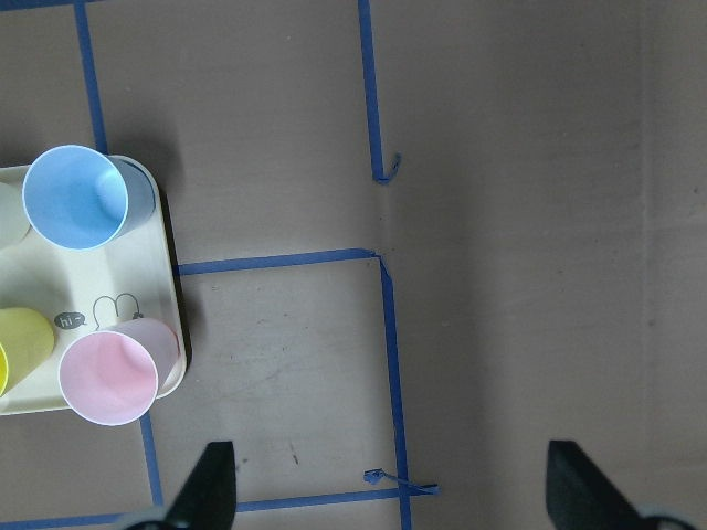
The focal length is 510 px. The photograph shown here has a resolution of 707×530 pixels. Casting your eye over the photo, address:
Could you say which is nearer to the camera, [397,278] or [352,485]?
[397,278]

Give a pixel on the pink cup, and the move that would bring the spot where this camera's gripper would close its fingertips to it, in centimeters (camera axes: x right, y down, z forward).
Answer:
(107, 380), offset (-22.3, 3.8, 27.3)

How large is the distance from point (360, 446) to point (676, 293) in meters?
0.331

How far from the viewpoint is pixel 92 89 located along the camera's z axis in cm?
44.0

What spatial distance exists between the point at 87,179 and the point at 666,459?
600 millimetres

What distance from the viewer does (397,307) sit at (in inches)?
18.67

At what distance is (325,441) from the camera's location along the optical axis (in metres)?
0.493

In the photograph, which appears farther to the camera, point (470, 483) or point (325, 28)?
point (470, 483)

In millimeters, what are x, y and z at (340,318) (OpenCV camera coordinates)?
(-14, 48, 475)

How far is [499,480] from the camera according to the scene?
1.649 feet

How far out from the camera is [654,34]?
1.451ft

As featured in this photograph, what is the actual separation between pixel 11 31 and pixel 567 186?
1.637ft

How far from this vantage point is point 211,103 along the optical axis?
17.46 inches

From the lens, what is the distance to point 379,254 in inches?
18.37

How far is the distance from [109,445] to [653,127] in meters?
0.582

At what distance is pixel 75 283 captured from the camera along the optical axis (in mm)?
466

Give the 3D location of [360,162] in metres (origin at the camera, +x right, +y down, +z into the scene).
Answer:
(0.004, -0.093, 0.454)
